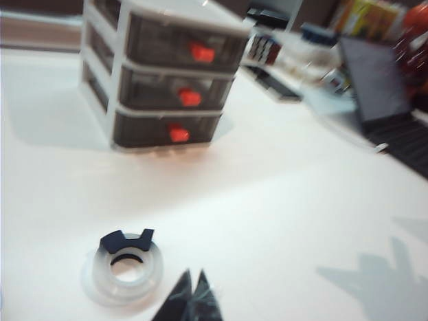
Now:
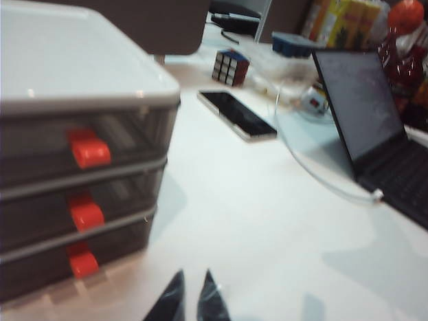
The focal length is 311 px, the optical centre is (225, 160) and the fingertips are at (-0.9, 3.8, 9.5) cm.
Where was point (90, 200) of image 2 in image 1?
[191, 90]
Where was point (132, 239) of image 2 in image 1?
[203, 134]
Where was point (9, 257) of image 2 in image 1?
[143, 114]
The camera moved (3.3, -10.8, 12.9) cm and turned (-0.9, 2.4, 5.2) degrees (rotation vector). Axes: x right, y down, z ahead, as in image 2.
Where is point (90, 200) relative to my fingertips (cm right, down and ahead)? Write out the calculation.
Match in image 1: (191, 90)
Lens distortion: small
Without the rotation = (191, 90) rotated by (0.9, -2.4, -5.2) degrees = (171, 88)
Disparity in y = 88 - 200 = -112 px
Pixels from centre = 88 - 160 = -72 px
Depth = (focal length * move down - pixels from centre * move ahead) / disparity = (311 * (-10.8) - (-72) * 12.9) / (-112) = (-3358.8 - (-928.8)) / (-112) = -2430 / (-112) = 21.7 cm
Right of the camera = (x - centre x) * depth / focal length = (90 - 225) * 21.7 / 311 = -9.4 cm
Down from the camera = (y - centre y) * depth / focal length = (200 - 160) * 21.7 / 311 = 2.8 cm
From the fingertips = (right, down, depth) - fingertips = (-9.4, 2.8, 21.7) - (-0.9, 3.8, 9.5) = (-8.5, -1.0, 12.2) cm
Would the fingertips close on that exact spot? no
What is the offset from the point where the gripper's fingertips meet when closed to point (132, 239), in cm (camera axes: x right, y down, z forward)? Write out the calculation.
Match in image 1: (203, 134)
Lens distortion: small
Without the rotation = (203, 134) rotated by (0.9, -2.4, -5.2) degrees = (187, 132)
Disparity in y = 132 - 239 = -107 px
Pixels from centre = 132 - 160 = -28 px
Depth = (focal length * move down - pixels from centre * move ahead) / disparity = (311 * (-10.8) - (-28) * 12.9) / (-107) = (-3358.8 - (-361.2)) / (-107) = -2997.6 / (-107) = 28.0 cm
Right of the camera = (x - centre x) * depth / focal length = (132 - 225) * 28.0 / 311 = -8.4 cm
Down from the camera = (y - centre y) * depth / focal length = (239 - 160) * 28.0 / 311 = 7.1 cm
From the fingertips = (right, down, depth) - fingertips = (-8.4, 7.1, 28.0) - (-0.9, 3.8, 9.5) = (-7.5, 3.3, 18.5) cm
Would the fingertips close on that exact spot? no
